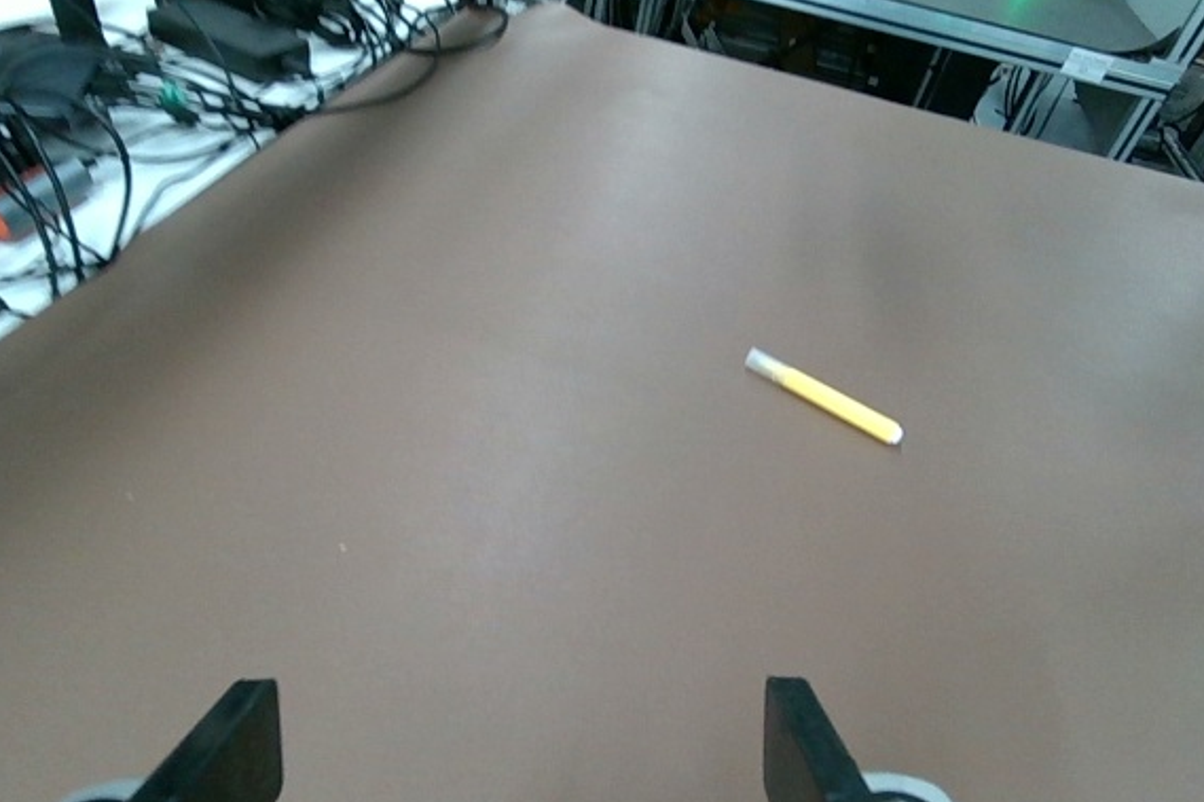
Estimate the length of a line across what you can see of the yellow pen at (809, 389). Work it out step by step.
Real span ≈ 13.2 cm
Endpoints: (748, 357), (902, 438)
Apparent span = √((902 − 748)² + (438 − 357)²) = 174 px
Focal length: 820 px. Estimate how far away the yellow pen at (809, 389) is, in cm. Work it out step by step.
Distance from the camera = focal length × real span ÷ apparent span = 820 × 13.2 ÷ 174 = 62.2 cm
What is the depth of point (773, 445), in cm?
60.1
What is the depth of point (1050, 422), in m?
0.672
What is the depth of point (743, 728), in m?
0.432
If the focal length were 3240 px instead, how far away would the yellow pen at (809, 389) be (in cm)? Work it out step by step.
Distance from the camera = focal length × real span ÷ apparent span = 3240 × 13.2 ÷ 174 = 245.8 cm
